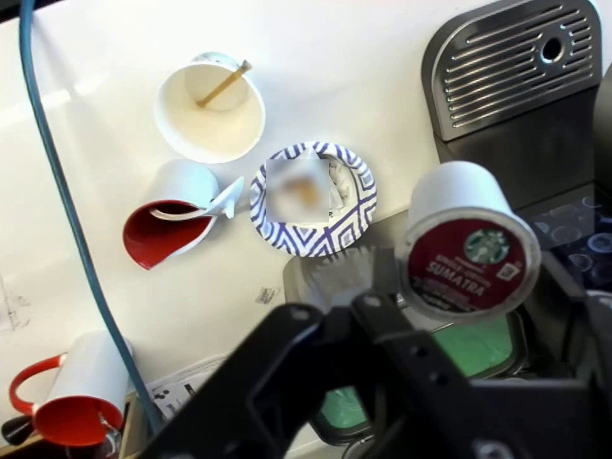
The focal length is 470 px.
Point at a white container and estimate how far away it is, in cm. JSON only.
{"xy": [468, 252], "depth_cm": 15.4}
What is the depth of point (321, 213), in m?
0.586
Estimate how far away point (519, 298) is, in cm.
16.2
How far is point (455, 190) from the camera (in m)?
0.158
